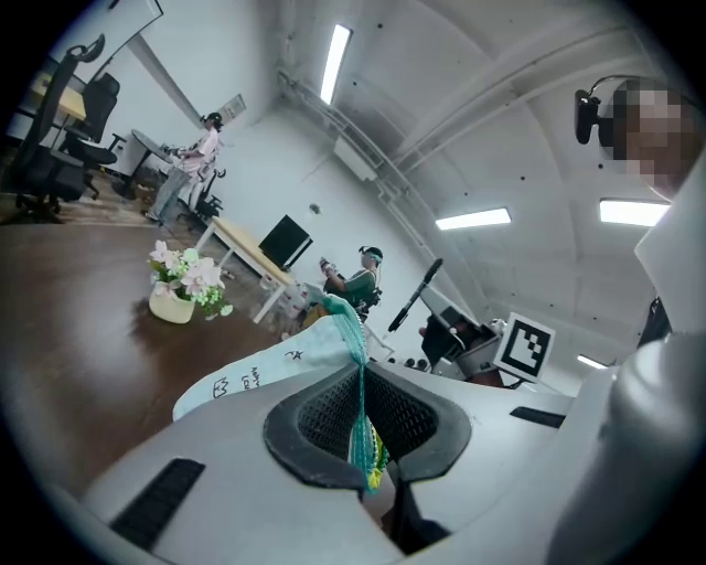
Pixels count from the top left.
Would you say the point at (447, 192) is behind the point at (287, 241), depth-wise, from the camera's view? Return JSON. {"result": true}
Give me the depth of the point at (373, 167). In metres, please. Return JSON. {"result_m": 2.66}
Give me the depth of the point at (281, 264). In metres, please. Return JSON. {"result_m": 1.72}
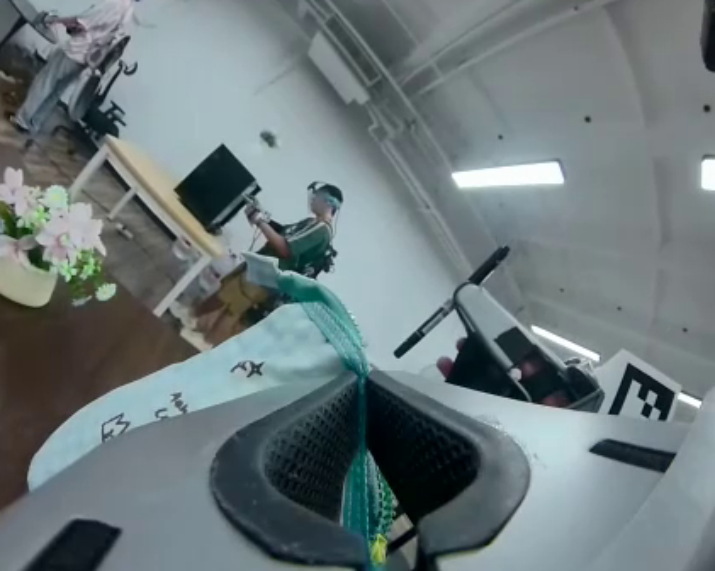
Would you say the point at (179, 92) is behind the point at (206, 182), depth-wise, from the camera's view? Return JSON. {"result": true}
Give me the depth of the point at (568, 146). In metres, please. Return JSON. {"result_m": 1.98}
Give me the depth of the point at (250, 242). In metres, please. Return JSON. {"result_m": 3.15}
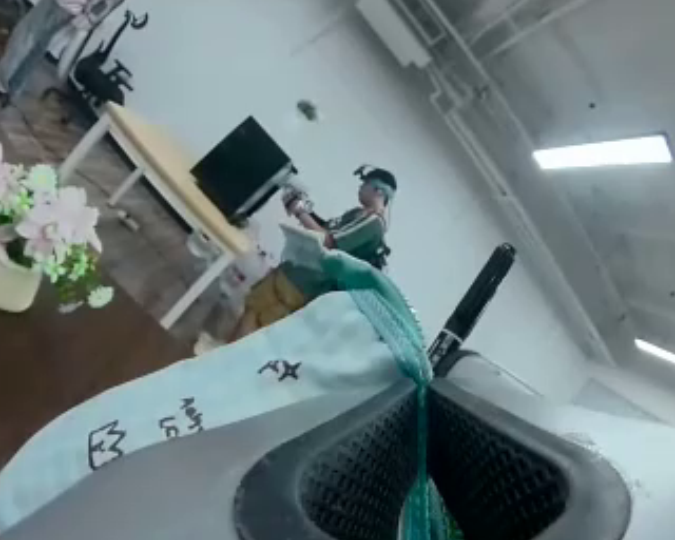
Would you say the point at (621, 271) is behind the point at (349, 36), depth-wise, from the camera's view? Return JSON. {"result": true}
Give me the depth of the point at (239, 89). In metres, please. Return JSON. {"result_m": 3.02}
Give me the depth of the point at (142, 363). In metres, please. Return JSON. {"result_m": 0.56}
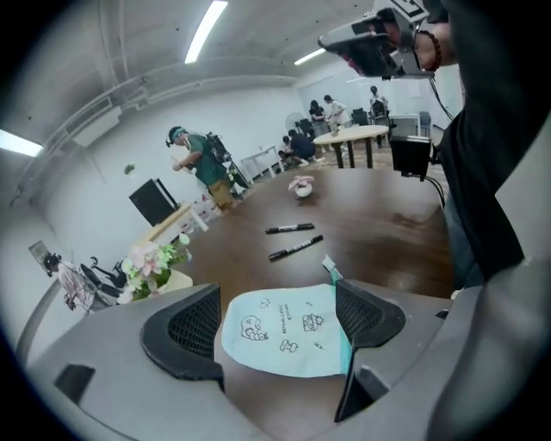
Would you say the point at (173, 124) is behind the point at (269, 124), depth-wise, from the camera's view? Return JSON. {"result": false}
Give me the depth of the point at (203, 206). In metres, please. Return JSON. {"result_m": 2.52}
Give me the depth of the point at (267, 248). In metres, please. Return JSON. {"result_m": 0.36}
